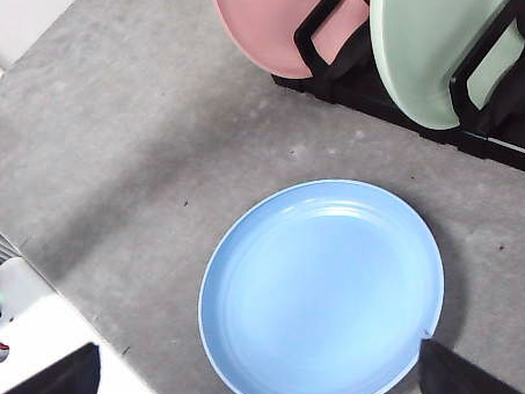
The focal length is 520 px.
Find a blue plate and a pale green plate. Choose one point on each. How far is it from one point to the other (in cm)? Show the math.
Blue plate: pixel (321, 298), depth ~ 42.4 cm
Pale green plate: pixel (434, 2), depth ~ 38.6 cm
Gap across the image ~ 23.6 cm
Depth gap = 42.4 - 38.6 = 3.8 cm
Distance = sqrt(gap across the image**2 + depth gap**2) = sqrt(23.6**2 + 3.8**2) = 23.9 cm
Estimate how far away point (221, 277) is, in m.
0.458
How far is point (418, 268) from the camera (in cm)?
39.6
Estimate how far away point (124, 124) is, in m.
0.650
